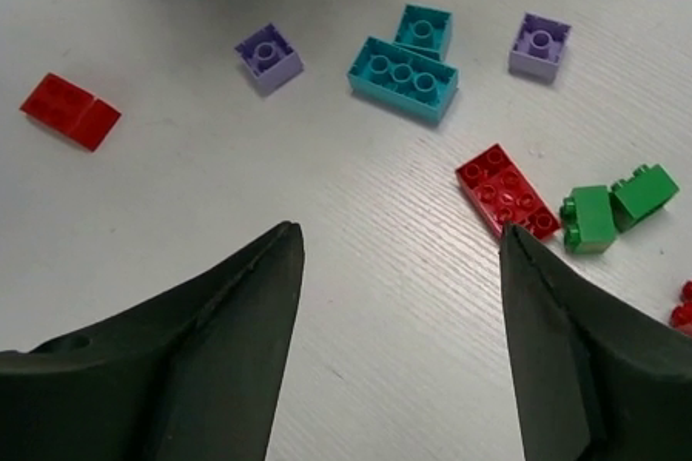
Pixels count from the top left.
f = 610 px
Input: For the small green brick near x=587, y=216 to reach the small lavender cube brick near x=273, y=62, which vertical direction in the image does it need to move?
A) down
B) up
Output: B) up
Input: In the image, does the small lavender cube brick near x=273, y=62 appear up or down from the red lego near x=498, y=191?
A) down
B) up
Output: B) up
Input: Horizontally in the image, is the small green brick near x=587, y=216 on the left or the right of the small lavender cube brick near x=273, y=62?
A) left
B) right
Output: B) right
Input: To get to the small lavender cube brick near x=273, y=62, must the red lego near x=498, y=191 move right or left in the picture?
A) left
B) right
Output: A) left
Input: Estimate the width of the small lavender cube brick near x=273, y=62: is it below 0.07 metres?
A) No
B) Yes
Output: B) Yes
